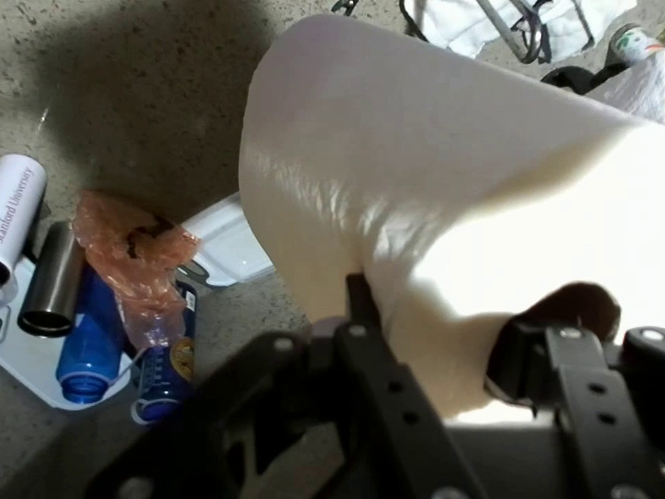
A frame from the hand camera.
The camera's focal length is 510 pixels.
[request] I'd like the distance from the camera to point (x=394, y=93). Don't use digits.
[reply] Sixteen centimetres.
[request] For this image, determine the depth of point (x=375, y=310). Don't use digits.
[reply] Fourteen centimetres.
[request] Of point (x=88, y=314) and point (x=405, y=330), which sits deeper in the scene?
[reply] Point (x=88, y=314).
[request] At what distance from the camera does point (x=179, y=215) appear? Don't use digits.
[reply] Ninety-one centimetres.
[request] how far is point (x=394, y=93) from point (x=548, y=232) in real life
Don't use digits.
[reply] Seven centimetres.
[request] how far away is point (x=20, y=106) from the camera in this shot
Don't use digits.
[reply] Seventy-one centimetres.
